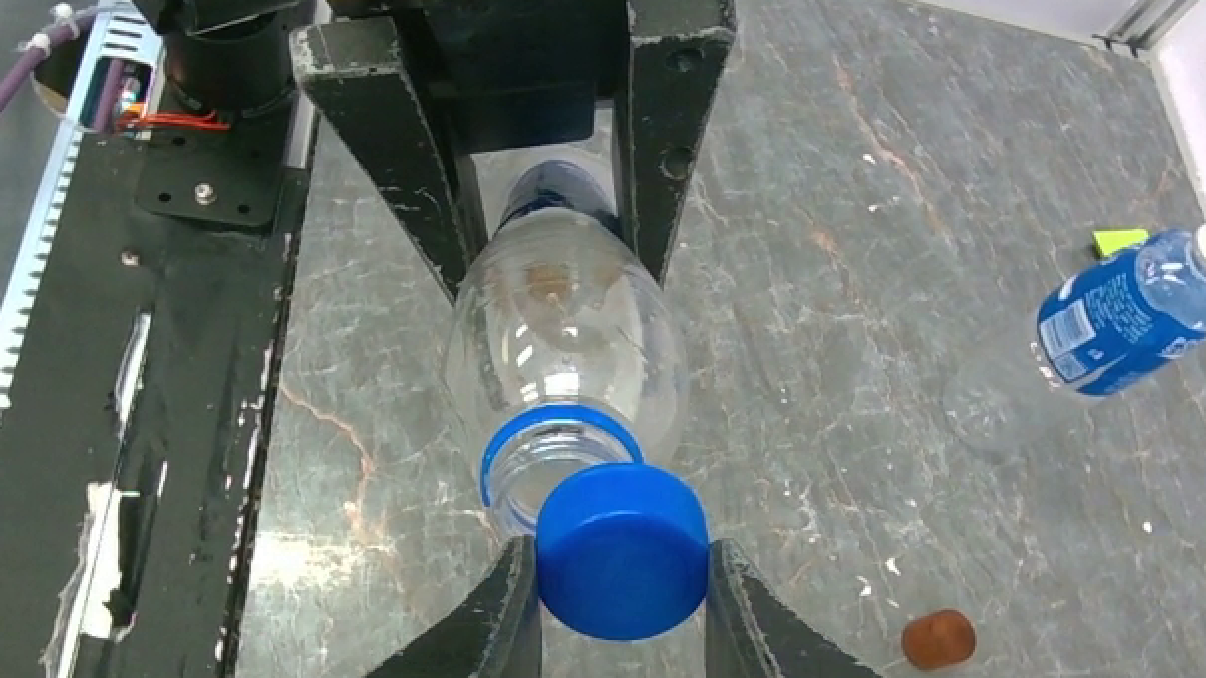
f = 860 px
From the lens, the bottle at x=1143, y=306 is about 0.41m away.
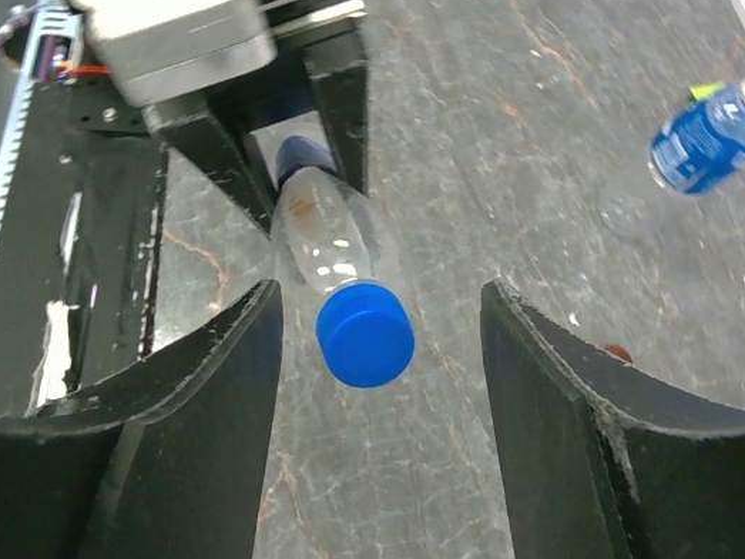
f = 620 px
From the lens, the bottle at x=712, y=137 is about 0.46m away.
